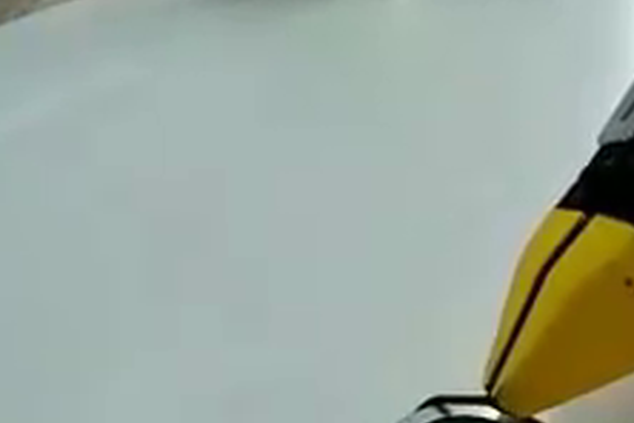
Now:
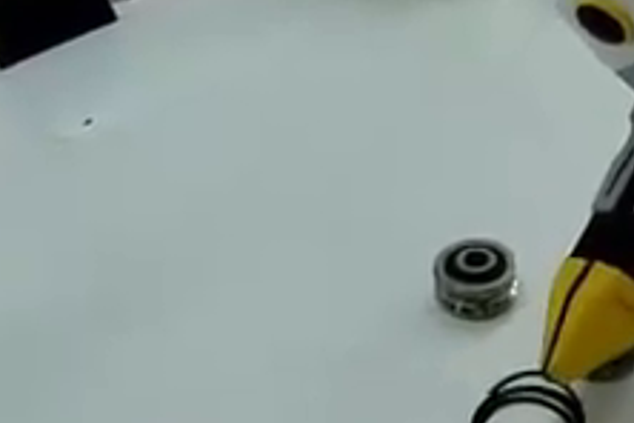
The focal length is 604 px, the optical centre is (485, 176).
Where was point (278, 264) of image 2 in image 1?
out of view
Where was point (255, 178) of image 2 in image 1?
[60, 269]
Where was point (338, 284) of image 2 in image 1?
out of view
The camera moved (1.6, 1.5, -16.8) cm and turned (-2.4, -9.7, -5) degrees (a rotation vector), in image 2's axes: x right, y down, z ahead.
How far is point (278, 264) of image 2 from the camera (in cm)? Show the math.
In image 1: out of view, so can't triangulate
Estimated depth ~ 32.7 cm
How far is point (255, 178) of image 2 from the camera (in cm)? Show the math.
In image 1: (60, 269)
Lens distortion: too large to triangulate
Estimated depth ~ 40.9 cm
